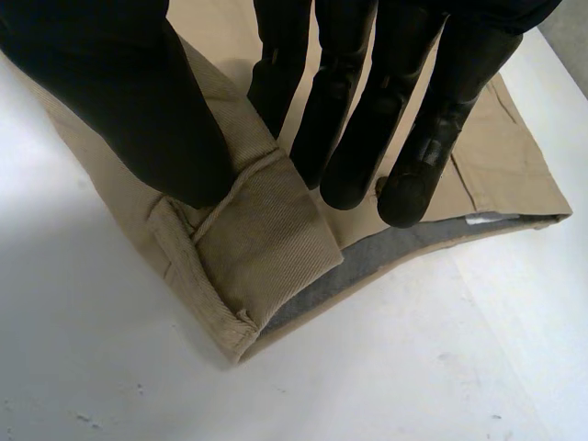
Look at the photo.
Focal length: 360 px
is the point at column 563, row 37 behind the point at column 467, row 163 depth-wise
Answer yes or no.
yes
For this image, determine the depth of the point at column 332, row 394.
15.0 cm
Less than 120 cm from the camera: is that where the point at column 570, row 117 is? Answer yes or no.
yes
